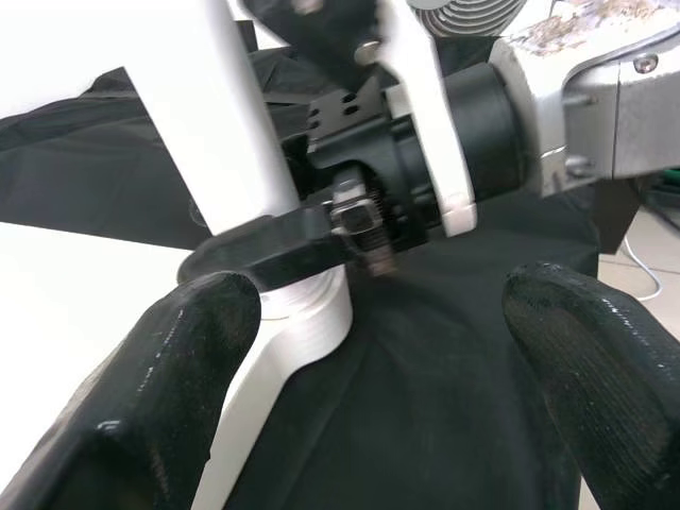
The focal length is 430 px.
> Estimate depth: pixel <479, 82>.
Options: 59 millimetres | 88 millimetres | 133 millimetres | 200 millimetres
133 millimetres
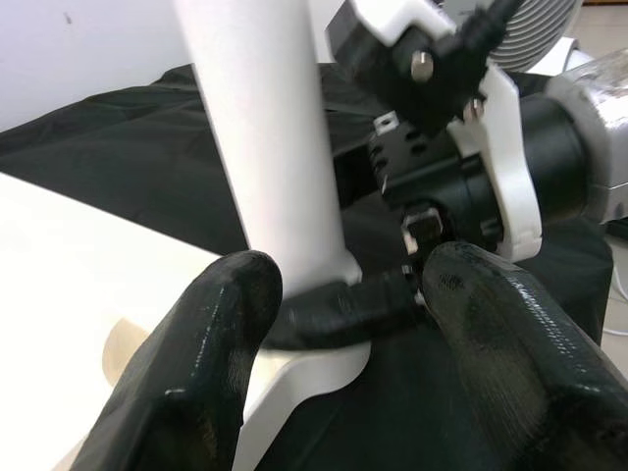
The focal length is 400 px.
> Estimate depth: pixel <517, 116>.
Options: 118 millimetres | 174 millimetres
118 millimetres
